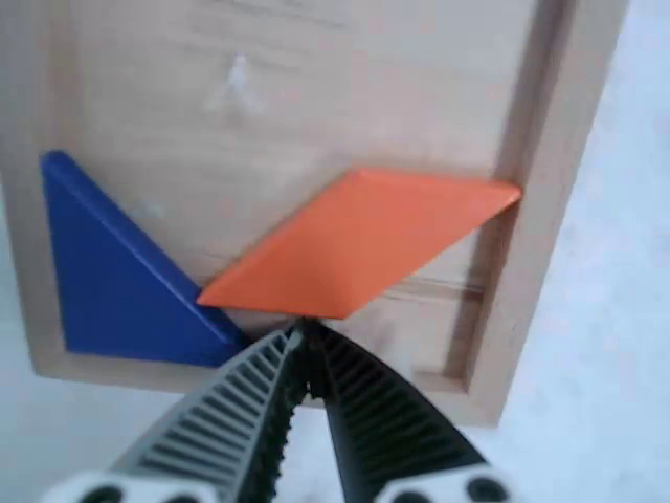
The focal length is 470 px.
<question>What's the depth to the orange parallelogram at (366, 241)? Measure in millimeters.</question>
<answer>The orange parallelogram at (366, 241) sits about 109 mm away.</answer>
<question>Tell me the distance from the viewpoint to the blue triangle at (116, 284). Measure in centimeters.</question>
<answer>11.3 cm or so.</answer>
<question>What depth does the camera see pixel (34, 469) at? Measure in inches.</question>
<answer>The depth is 5.7 in.</answer>
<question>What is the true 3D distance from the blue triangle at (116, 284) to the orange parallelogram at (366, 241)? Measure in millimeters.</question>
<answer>roughly 60 mm</answer>
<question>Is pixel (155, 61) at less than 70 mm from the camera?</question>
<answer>Nope</answer>
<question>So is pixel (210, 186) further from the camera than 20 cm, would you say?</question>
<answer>Nope</answer>
